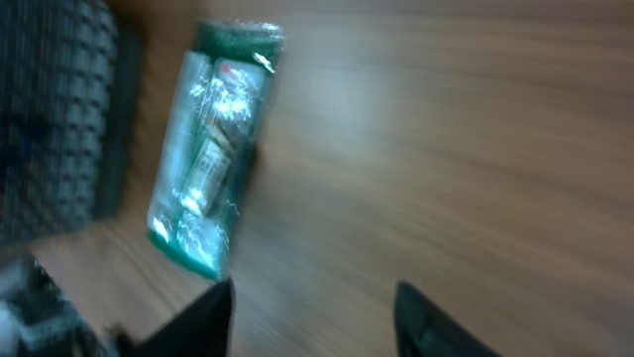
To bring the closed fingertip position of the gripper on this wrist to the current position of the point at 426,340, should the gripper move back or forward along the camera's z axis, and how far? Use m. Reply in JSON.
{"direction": "back", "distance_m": 0.026}

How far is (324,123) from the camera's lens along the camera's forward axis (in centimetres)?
30.0

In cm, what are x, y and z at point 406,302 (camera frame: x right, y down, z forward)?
(2.5, 3.3, 8.5)

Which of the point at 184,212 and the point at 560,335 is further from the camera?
the point at 184,212

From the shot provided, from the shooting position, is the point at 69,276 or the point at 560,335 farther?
the point at 69,276

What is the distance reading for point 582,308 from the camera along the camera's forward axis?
0.649 ft

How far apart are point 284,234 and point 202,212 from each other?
0.360 ft

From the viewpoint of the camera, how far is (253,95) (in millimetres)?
336

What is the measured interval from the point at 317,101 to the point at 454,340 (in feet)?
0.869

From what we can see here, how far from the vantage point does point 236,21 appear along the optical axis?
1.188ft

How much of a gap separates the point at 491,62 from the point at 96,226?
2.063 feet

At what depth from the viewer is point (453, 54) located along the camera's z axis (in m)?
0.237

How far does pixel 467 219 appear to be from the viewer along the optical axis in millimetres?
234

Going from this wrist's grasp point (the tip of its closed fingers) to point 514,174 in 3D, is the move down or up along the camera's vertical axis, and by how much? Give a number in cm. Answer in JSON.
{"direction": "up", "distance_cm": 3.7}

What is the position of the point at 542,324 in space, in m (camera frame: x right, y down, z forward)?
(0.150, 0.097, 0.209)

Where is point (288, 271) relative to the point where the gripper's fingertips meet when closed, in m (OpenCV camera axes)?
(-0.025, 0.059, 0.230)

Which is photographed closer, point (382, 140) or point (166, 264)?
point (382, 140)

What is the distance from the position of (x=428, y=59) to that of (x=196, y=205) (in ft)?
0.935

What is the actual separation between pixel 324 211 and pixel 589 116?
20.3 cm

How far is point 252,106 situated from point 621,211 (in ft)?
0.994

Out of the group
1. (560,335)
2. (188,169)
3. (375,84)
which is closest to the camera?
(560,335)

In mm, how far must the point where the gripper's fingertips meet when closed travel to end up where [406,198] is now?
181

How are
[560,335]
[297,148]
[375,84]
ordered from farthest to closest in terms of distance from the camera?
[297,148] → [375,84] → [560,335]

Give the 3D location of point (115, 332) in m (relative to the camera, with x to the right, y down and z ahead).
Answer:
(-0.321, 0.250, 0.514)

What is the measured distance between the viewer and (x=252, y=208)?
35.2 cm

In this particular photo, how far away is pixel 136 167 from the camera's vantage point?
48.3 cm

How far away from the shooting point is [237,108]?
343 millimetres
